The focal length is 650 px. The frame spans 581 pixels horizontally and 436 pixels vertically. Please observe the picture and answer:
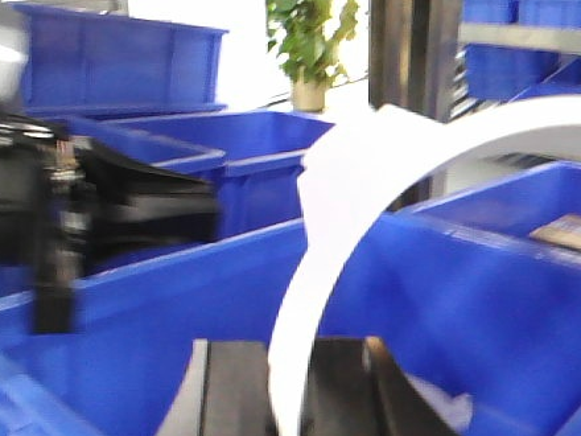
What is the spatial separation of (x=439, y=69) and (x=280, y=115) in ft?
1.367

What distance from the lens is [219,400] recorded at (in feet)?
0.312

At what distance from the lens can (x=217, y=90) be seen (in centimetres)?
146.2

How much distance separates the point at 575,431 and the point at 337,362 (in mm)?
248

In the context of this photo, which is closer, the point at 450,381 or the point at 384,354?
the point at 384,354

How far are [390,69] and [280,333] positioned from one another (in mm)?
843

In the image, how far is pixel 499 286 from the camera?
22.67 inches

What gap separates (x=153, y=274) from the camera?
1.582 feet

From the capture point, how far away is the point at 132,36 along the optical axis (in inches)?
51.42

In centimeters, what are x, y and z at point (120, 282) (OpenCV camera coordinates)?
(-11.8, 4.5, 46.0)

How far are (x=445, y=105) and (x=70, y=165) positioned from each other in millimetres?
700

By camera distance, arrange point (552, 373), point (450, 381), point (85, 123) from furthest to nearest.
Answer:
point (85, 123) > point (450, 381) > point (552, 373)

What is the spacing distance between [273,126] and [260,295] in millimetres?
720

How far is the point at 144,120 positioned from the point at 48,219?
32.30 inches

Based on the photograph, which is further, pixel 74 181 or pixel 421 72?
pixel 421 72

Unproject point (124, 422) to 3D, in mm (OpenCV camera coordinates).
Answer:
(-122, 151, 490)

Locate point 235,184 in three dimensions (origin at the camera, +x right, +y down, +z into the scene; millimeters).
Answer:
(-69, -43, 828)

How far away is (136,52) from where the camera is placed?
1.324 metres

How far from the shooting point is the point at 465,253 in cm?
59.5

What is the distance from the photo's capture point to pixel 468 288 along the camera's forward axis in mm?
597

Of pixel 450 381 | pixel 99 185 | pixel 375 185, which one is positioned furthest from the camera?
pixel 450 381

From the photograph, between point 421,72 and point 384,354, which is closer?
point 384,354

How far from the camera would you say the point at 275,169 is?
87.1 centimetres
